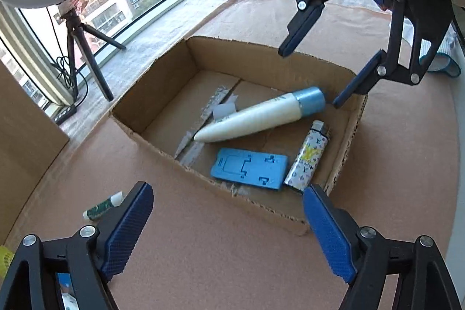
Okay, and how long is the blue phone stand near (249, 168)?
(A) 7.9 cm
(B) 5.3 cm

A

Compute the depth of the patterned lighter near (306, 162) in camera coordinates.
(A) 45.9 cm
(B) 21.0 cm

B

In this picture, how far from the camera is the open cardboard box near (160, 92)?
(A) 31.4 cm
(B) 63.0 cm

A

